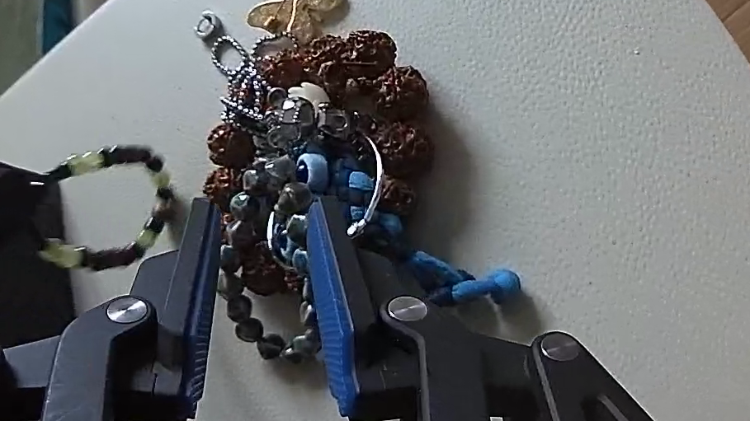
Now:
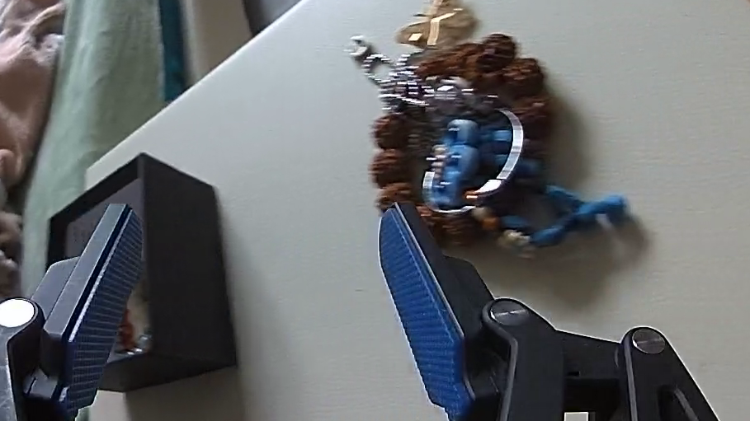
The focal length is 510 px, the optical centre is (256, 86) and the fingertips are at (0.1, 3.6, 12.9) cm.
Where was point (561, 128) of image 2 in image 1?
[440, 166]
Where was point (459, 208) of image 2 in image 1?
[299, 264]
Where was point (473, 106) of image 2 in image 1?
[326, 129]
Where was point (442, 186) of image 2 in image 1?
[283, 235]
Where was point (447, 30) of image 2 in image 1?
[308, 13]
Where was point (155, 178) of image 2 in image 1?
out of view
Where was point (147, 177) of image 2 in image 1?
out of view
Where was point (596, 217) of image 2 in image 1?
[476, 297]
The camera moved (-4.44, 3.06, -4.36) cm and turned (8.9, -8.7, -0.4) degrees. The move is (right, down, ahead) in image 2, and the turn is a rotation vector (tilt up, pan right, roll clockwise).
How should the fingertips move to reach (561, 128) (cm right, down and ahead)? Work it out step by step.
Match in image 1: (440, 166)
Lens distortion: significant, but it mostly cancels in the depth
Without the rotation = (440, 166) rotated by (-8.9, 8.7, 0.4) degrees = (542, 261)
Disparity in y = 261 - 128 = 133 px
Pixels from centre = 261 - 86 = 175 px
Depth = (focal length * move down - pixels from centre * move ahead) / disparity = (510 * 3.06 - 175 * (-4.36)) / 133 = (1560.6 - (-763)) / 133 = 2323.6 / 133 = 17.5 cm
Right of the camera ~ 12.1 cm
Down from the camera ~ 1.7 cm
Offset = (right, down, depth) - fingertips = (12.1, 1.7, 17.5) - (0.1, 3.6, 12.9) = (12.0, -1.9, 4.6) cm
Between the fingers? no
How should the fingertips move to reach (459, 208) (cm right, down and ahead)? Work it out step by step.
Match in image 1: (299, 264)
Lens distortion: significant, but it mostly cancels in the depth
Without the rotation = (299, 264) rotated by (-8.9, 8.7, 0.4) degrees = (383, 366)
Disparity in y = 366 - 208 = 158 px
Pixels from centre = 366 - 86 = 280 px
Depth = (focal length * move down - pixels from centre * move ahead) / disparity = (510 * 3.06 - 280 * (-4.36)) / 158 = (1560.6 - (-1220.8)) / 158 = 2781.4 / 158 = 17.6 cm
Right of the camera ~ 7.6 cm
Down from the camera ~ 4.6 cm
Offset = (right, down, depth) - fingertips = (7.6, 4.6, 17.6) - (0.1, 3.6, 12.9) = (7.5, 1.0, 4.7) cm
Between the fingers? no
